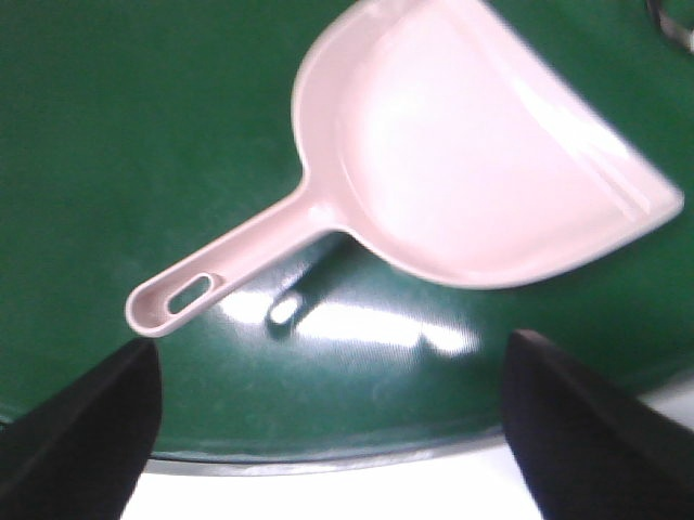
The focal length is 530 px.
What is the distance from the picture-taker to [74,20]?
51.5 cm

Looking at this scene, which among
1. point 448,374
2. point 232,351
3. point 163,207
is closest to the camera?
point 448,374

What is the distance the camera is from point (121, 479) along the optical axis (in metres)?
0.10

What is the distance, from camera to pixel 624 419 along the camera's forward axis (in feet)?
0.27

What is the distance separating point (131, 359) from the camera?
104 mm

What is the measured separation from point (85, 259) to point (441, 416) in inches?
12.00

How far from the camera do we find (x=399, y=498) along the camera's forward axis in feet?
1.03

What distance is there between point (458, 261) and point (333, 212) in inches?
3.43

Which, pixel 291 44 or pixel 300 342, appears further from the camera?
pixel 291 44

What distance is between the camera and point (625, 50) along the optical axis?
364 mm

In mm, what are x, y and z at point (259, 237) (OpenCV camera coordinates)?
(-44, 0, 329)

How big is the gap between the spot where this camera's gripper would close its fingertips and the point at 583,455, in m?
0.05

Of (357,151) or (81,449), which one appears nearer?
(81,449)

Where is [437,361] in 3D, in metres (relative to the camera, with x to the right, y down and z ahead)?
(0.068, 0.080, 0.344)

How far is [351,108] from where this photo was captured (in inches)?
15.71

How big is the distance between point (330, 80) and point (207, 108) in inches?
4.55

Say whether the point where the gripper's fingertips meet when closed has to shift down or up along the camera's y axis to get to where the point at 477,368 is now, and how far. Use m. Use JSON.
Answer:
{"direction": "down", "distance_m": 0.053}

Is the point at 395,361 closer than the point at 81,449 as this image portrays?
No

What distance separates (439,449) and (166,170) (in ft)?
0.98

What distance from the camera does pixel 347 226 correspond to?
329 millimetres

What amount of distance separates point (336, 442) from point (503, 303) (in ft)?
0.45

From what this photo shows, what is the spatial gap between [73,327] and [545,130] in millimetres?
378

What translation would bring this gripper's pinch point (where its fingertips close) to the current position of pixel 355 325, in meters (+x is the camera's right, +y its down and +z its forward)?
(0.015, 0.030, 0.241)

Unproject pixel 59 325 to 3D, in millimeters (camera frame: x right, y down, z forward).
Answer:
(-212, 69, 421)

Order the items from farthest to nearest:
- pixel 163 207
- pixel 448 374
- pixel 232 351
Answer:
1. pixel 163 207
2. pixel 232 351
3. pixel 448 374

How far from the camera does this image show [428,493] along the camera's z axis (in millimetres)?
312

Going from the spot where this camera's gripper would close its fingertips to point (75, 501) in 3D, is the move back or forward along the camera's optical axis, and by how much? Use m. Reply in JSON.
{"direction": "back", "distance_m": 0.038}
